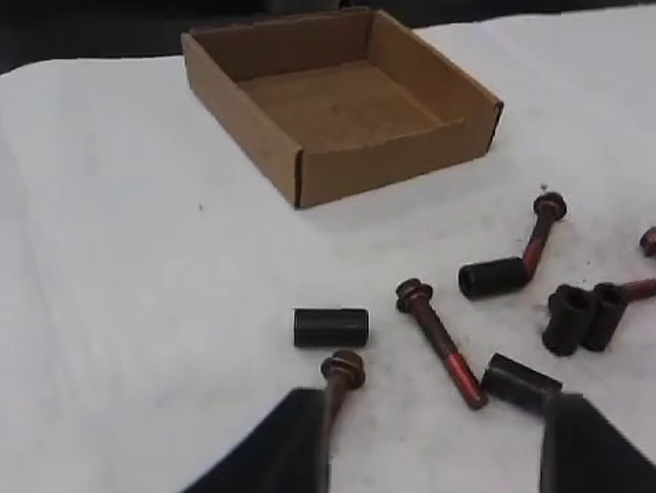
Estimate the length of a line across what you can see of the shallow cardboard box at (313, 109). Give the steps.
Physical size ≈ 17.4 cm
Edge pixels: (220, 122), (483, 86)
Apparent size = sqrt((483 - 220)^2 + (122 - 86)^2) = 265 px
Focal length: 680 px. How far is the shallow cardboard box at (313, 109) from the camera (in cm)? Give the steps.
Depth = focal length * physical size / apparent size = 680 * 17.4 / 265 = 44.6 cm
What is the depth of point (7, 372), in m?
0.278
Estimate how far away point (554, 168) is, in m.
0.469
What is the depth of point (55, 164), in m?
0.380
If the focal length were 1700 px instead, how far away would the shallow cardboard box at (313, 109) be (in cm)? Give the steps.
Depth = focal length * physical size / apparent size = 1700 * 17.4 / 265 = 111.6 cm
